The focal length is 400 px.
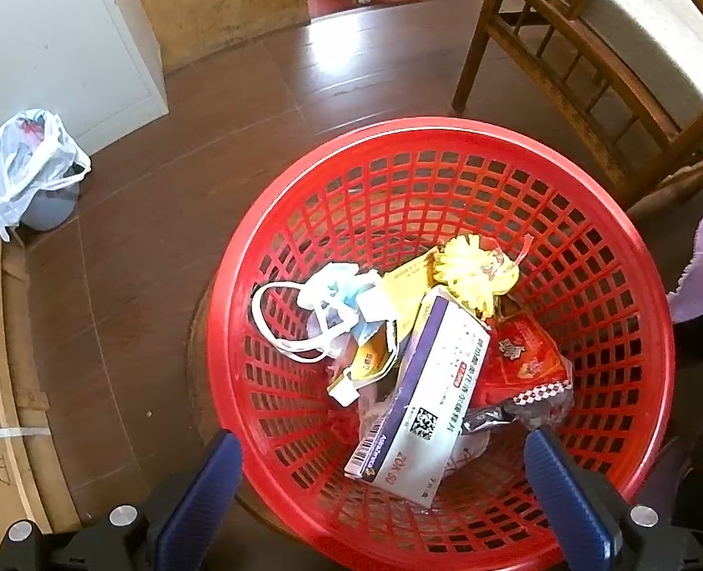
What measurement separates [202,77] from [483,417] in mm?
1159

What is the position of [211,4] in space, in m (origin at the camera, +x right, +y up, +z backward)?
(-0.449, 0.882, -0.982)

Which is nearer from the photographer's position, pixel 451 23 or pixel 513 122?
pixel 513 122

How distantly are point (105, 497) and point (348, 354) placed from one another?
0.73 m

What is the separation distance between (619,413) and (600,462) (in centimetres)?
2.8

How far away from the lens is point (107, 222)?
806 millimetres

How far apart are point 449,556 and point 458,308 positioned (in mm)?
124

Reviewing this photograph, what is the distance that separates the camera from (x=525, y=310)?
0.804ft

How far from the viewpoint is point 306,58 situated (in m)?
1.03

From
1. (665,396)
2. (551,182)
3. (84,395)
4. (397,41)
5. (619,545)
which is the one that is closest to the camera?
(619,545)

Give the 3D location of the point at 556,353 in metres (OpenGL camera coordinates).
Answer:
(0.110, -0.035, -0.195)

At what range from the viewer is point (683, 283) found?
14.5 cm

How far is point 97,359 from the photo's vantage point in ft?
2.30

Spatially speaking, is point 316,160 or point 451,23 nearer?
point 316,160

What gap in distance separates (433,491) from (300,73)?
3.558ft

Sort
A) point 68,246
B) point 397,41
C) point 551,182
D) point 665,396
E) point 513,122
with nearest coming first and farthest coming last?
point 665,396
point 551,182
point 68,246
point 513,122
point 397,41

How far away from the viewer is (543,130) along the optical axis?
0.89 metres

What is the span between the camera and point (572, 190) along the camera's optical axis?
18.1cm

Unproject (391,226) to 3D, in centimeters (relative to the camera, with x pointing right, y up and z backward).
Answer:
(2.5, 3.8, -25.5)

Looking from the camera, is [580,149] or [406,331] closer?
[406,331]

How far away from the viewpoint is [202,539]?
2.90 inches

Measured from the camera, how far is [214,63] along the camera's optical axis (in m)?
1.03

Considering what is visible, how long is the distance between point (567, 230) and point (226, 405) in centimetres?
20.1
